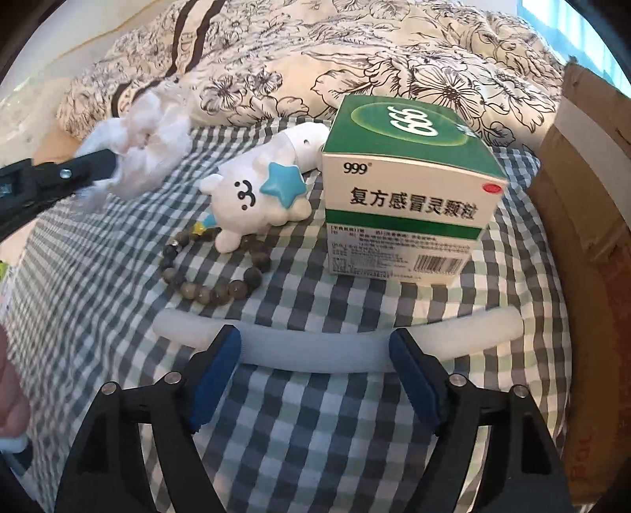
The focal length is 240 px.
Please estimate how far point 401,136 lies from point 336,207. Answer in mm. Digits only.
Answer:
42
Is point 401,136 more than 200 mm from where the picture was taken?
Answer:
No.
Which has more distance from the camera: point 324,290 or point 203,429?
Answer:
point 324,290
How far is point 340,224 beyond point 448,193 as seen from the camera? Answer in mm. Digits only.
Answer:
26
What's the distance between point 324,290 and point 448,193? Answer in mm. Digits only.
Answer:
82
